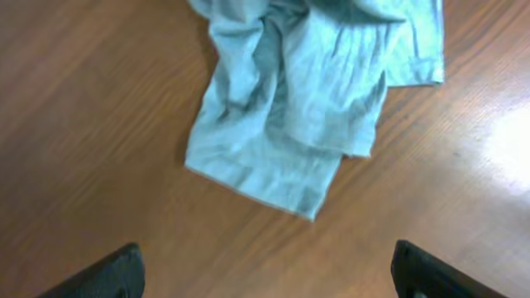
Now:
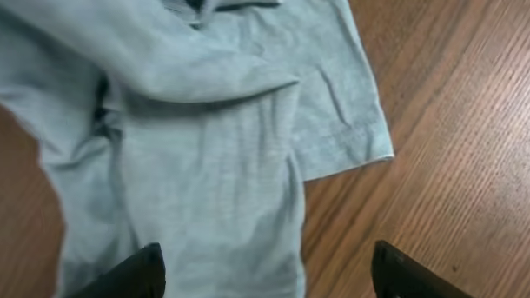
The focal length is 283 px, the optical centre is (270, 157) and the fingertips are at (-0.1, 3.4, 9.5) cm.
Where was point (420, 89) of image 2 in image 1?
[466, 51]
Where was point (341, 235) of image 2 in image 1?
[397, 122]
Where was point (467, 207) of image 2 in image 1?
[470, 122]
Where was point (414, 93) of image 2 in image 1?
[461, 53]
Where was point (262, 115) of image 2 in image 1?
[379, 35]
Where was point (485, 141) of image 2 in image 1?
[491, 89]
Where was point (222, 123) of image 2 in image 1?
[353, 33]
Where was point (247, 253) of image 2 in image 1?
[344, 115]
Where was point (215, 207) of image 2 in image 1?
[338, 80]
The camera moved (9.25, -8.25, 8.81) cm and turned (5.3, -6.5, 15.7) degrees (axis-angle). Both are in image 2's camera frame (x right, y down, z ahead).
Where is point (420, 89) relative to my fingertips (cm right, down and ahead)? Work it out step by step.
In image 1: (466, 51)
Lens distortion: small
Without the rotation = (466, 51) rotated by (-5.3, 6.5, -15.7) degrees = (473, 17)
Parallax in y = 17 - 89 = -72 px
Pixels from centre = 17 - 157 = -140 px
Depth = (focal length * move down - pixels from centre * move ahead) / parallax = (283 * (-8.25) - (-140) * 8.81) / (-72) = (-2334.75 - (-1233.4)) / (-72) = -1101.35 / (-72) = 15.3 cm
Right of the camera = (x - centre x) * depth / focal length = (420 - 270) * 15.3 / 283 = 8.1 cm
Down from the camera = (y - centre y) * depth / focal length = (89 - 157) * 15.3 / 283 = -3.7 cm
Offset = (right, down, depth) - fingertips = (8.1, -3.7, 15.3) - (-0.1, 3.4, 9.5) = (8.2, -7.1, 5.8) cm
Is that point where the fingertips would close? no
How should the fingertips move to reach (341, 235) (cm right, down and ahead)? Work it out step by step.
In image 1: (397, 122)
Lens distortion: small
Without the rotation = (397, 122) rotated by (-5.3, 6.5, -15.7) degrees = (424, 108)
Parallax in y = 108 - 235 = -127 px
Pixels from centre = 108 - 157 = -49 px
Depth = (focal length * move down - pixels from centre * move ahead) / parallax = (283 * (-8.25) - (-49) * 8.81) / (-127) = (-2334.75 - (-431.69)) / (-127) = -1903.06 / (-127) = 15.0 cm
Right of the camera = (x - centre x) * depth / focal length = (341 - 270) * 15.0 / 283 = 3.8 cm
Down from the camera = (y - centre y) * depth / focal length = (235 - 157) * 15.0 / 283 = 4.1 cm
Offset = (right, down, depth) - fingertips = (3.8, 4.1, 15.0) - (-0.1, 3.4, 9.5) = (3.9, 0.7, 5.5) cm
Is that point where the fingertips would close? no
